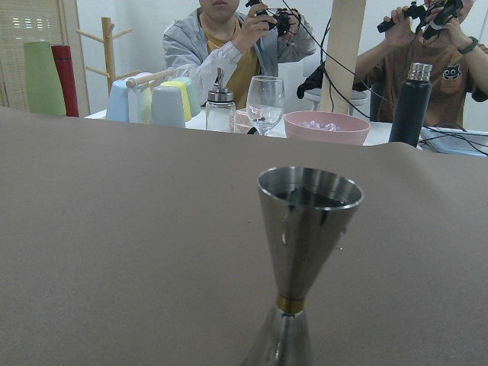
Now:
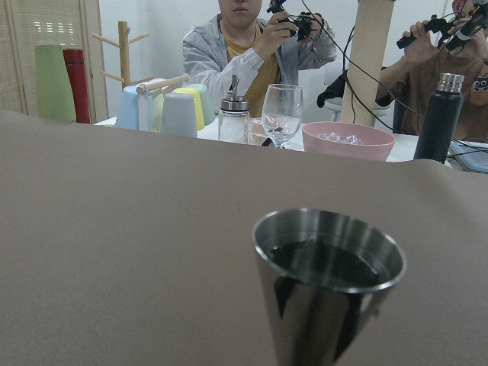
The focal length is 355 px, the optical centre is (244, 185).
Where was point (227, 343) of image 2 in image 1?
[230, 290]
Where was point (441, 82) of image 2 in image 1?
[412, 72]
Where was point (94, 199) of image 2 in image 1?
[98, 184]
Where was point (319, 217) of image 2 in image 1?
[303, 172]
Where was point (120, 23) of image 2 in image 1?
[103, 19]
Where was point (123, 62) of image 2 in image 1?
[108, 58]
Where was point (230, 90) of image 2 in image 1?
[216, 82]
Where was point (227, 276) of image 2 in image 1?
[226, 242]
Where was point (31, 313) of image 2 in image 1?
[61, 275]
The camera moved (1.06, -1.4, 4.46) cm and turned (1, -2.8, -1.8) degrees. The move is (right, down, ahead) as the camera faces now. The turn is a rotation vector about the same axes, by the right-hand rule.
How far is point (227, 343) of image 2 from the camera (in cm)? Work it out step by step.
In image 1: (230, 290)
Lens distortion: small
With the camera's turn undone = (230, 290) rotated by (-1, 2.8, 1.8) degrees = (244, 296)
Shift in y = 296 − 343 = -47 px
Pixels from centre = 296 − 185 = 111 px
Depth = (focal length × move down − pixels from centre × move ahead) ÷ shift = (355 × (-1.4) − 111 × 4.46) ÷ (-47) = (-497 − 495.06) ÷ (-47) = -992.06 ÷ (-47) = 21.1 cm
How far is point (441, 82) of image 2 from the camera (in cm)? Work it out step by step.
In image 1: (412, 72)
Lens distortion: small
With the camera's turn undone = (412, 72) rotated by (-1, 2.8, 1.8) degrees = (436, 82)
Shift in x = 436 − 441 = -5 px, too small to triangulate
Depth by eye ≈ 80.6 cm
